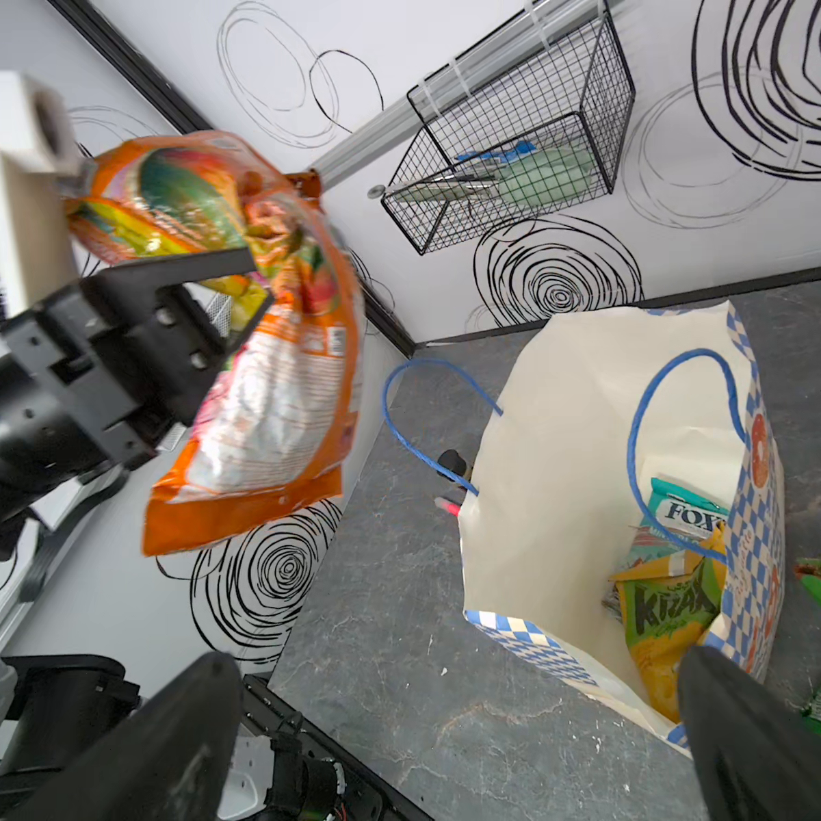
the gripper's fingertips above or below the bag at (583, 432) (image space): below
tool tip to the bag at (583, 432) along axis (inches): 15.3
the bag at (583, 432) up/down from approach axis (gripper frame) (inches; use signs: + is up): -6.7
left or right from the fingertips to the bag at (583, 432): right
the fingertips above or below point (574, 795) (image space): above
